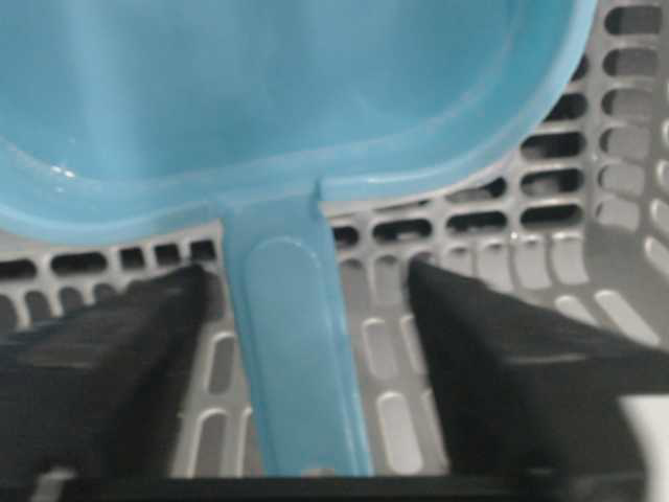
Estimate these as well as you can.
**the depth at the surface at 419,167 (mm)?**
147 mm

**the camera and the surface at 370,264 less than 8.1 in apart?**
no

